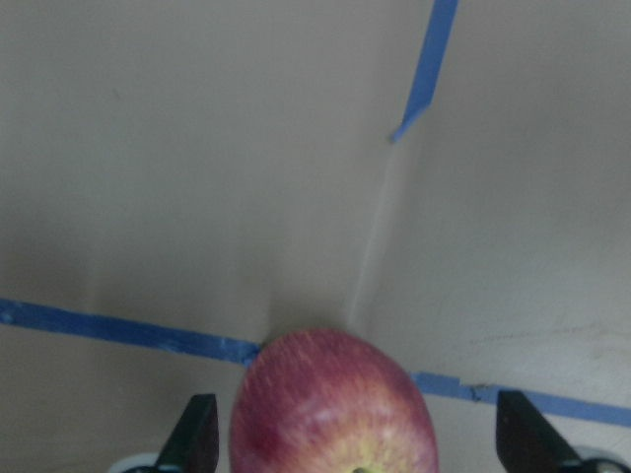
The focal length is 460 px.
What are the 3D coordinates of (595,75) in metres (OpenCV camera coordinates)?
(0.140, -0.083, 0.231)

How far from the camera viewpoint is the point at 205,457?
13.2 centimetres

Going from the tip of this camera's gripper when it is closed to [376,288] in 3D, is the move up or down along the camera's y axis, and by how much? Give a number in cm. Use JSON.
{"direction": "up", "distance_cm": 3.3}

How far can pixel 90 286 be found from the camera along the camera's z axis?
0.202 m

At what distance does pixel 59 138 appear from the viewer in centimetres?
19.3

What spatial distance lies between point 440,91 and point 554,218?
9.0 cm

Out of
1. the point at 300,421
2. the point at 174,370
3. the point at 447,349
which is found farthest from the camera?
the point at 447,349

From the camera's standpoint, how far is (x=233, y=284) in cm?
21.2

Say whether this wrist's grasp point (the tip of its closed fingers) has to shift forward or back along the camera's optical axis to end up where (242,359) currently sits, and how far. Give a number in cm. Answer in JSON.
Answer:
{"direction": "forward", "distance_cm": 5.7}

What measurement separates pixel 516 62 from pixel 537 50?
1.3cm

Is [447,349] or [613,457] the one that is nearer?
[447,349]

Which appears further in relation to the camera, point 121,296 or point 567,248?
point 567,248

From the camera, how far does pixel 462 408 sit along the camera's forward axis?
24.1 cm

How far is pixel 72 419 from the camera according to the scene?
208 mm

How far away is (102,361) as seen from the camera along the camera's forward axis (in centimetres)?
20.6

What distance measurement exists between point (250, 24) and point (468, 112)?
0.359 feet

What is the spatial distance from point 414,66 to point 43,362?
215 mm

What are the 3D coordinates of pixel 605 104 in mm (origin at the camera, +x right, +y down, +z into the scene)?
(148, -69, 234)

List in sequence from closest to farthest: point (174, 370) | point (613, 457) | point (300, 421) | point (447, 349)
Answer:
point (300, 421) < point (174, 370) < point (447, 349) < point (613, 457)

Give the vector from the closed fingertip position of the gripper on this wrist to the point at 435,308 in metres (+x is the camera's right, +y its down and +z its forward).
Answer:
(0.047, -0.022, 0.071)

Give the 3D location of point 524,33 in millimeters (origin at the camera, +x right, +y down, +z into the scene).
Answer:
(100, -99, 221)

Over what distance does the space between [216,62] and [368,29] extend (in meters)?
0.070

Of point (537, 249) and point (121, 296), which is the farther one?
point (537, 249)

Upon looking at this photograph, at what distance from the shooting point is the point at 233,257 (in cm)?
21.1

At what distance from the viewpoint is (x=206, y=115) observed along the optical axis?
201mm

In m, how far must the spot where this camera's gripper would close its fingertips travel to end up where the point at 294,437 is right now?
0.041

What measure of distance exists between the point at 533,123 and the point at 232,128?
14.8 cm
